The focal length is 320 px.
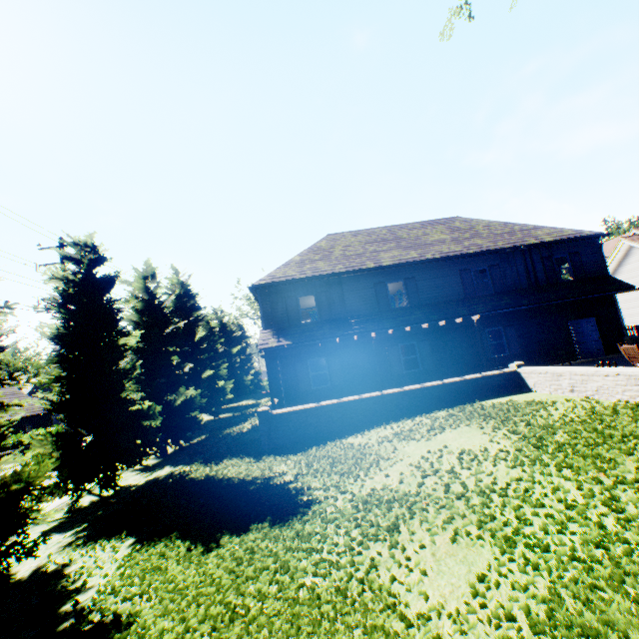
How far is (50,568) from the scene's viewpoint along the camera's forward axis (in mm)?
7699

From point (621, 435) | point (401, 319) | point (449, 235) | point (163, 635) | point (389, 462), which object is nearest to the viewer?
point (163, 635)

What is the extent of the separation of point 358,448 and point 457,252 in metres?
13.6

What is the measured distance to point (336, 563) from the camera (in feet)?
14.5

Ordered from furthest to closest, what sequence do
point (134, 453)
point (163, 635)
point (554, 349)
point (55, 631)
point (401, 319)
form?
point (554, 349) → point (401, 319) → point (134, 453) → point (55, 631) → point (163, 635)

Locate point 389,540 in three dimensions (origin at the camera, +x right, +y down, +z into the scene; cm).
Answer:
(101, 316, 457)

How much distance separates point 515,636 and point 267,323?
15284mm

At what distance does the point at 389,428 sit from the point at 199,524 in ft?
20.4

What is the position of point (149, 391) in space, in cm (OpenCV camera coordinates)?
(-907, 386, 1703)

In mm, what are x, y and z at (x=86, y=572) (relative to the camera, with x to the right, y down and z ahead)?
(-5182, 5626, 7102)

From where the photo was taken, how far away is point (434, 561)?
3.99m

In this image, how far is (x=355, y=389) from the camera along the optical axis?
55.6 ft

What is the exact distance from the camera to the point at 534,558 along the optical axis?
3.54 m

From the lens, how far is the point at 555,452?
237 inches

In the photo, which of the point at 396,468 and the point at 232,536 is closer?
the point at 232,536

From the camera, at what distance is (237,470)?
1061cm

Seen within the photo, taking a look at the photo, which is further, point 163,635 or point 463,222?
point 463,222

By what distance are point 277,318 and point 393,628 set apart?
1471 centimetres

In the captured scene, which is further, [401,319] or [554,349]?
[554,349]

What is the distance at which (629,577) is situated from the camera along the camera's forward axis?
2.97 meters

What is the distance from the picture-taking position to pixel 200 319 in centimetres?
2422

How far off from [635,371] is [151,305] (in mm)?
19969

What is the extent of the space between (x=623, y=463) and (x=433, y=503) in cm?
304
